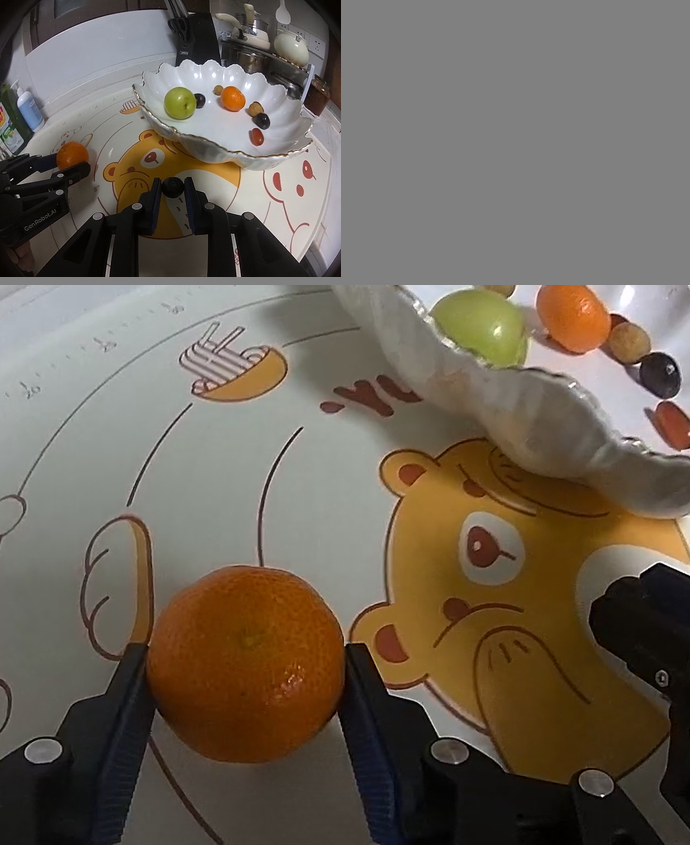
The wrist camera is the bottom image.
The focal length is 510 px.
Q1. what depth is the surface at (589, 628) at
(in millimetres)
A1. About 172 millimetres

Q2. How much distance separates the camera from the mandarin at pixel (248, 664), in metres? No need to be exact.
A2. About 0.10 metres

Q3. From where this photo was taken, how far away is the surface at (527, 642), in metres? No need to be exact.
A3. About 0.17 metres

